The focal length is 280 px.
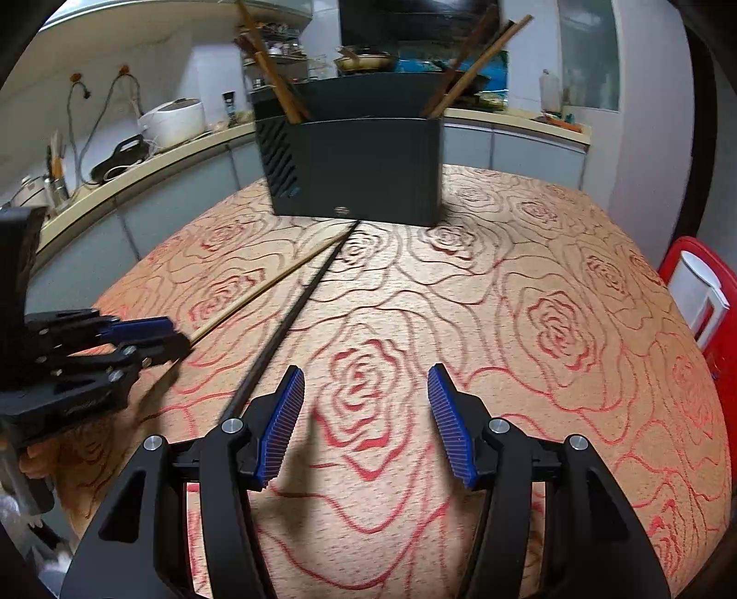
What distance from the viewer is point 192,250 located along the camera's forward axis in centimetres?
29.0

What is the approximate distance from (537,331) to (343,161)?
0.236 meters

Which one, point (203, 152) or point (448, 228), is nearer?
point (448, 228)

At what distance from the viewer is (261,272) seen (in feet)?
0.779

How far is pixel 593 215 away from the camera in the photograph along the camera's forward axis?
321 millimetres

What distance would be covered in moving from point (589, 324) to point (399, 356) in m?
0.150

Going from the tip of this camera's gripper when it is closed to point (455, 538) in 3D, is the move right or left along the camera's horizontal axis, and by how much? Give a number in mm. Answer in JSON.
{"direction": "right", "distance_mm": 36}

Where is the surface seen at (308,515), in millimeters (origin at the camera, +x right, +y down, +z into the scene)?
(-25, 92, 95)

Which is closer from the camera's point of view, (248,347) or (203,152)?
(248,347)

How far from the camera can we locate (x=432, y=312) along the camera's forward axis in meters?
0.187

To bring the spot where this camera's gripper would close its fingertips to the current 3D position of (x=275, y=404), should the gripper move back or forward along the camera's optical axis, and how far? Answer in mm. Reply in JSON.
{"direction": "back", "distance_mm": 39}

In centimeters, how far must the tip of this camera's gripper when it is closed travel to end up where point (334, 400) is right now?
2.6

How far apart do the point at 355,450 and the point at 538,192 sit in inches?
18.23

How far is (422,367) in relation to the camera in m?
0.154

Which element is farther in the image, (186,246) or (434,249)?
(186,246)

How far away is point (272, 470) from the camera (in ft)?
0.228

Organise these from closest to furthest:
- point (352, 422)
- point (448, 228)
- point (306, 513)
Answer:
point (306, 513)
point (352, 422)
point (448, 228)

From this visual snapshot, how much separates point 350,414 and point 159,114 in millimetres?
1228

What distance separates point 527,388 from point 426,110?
9.15 inches

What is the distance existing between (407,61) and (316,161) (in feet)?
4.831

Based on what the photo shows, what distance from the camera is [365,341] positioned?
6.75 inches

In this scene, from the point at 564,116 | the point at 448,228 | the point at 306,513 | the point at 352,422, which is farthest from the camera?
the point at 564,116

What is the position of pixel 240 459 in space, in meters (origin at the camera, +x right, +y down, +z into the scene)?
(-0.035, 0.044, 0.065)

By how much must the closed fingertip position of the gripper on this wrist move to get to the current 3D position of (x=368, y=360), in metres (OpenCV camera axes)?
(0.000, -0.003, 0.031)

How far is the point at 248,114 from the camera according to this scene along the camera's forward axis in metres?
1.069

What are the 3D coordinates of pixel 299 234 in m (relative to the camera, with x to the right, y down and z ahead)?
(-0.071, -0.072, 0.289)

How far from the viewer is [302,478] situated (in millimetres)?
108
